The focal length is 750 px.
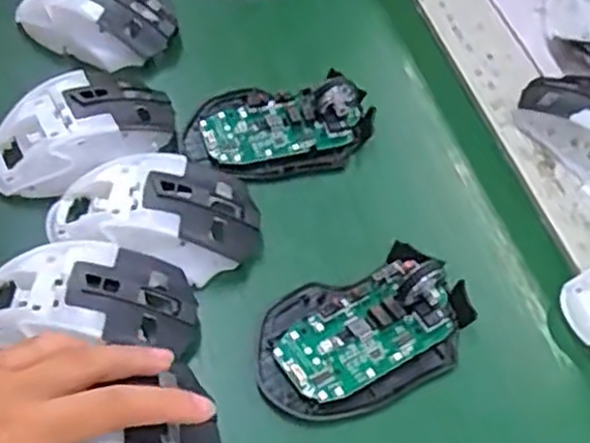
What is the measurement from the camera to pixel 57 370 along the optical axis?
29.8 cm

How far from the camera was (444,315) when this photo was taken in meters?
0.386

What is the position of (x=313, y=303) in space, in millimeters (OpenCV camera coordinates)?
(9, 43, 388)

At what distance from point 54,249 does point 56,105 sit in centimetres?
10.4

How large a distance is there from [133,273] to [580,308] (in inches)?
8.92

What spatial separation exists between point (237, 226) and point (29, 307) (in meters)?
0.117

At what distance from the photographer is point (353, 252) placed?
0.406 m

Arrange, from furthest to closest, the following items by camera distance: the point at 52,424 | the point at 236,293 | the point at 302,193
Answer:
the point at 302,193, the point at 236,293, the point at 52,424

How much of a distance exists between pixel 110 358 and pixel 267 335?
94 mm

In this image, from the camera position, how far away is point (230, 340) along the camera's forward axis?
14.85 inches

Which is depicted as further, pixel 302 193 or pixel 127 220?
pixel 302 193

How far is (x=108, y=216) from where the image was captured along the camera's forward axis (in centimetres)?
38.1

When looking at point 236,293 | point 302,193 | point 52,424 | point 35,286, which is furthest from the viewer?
point 302,193

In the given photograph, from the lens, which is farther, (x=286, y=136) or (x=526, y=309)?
(x=286, y=136)

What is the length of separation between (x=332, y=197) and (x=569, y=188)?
0.457ft

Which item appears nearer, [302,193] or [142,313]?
[142,313]

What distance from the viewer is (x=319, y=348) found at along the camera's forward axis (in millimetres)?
370

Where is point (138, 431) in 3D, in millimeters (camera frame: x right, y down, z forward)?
(-66, 88, 303)

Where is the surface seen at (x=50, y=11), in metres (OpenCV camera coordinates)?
(-0.162, -0.138, 0.491)

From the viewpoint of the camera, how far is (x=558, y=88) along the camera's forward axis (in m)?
0.482

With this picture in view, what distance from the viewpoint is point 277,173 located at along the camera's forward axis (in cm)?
44.6

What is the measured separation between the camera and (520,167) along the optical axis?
1.552 ft

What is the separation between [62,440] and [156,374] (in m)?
0.059
